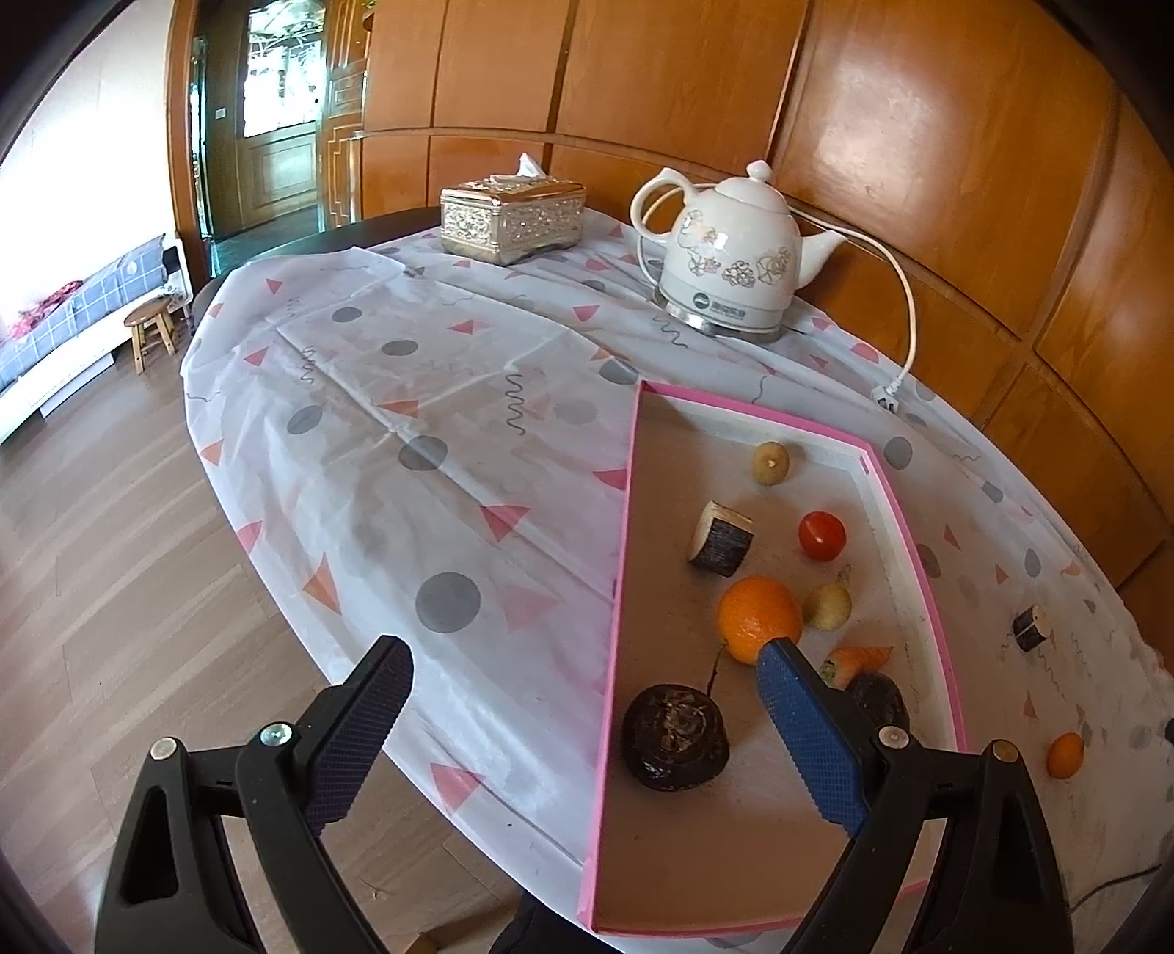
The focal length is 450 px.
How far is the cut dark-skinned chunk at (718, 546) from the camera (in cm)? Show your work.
True size ≈ 3.2 cm
Opposite edges: (707, 571), (734, 511)
Size in the image = sqrt((734 - 707)^2 + (571 - 511)^2) = 66 px
Depth = focal length * true size / size in the image = 450 * 3.2 / 66 = 21.8 cm
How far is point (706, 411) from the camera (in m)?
0.301
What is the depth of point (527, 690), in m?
0.182
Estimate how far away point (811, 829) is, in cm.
14.5
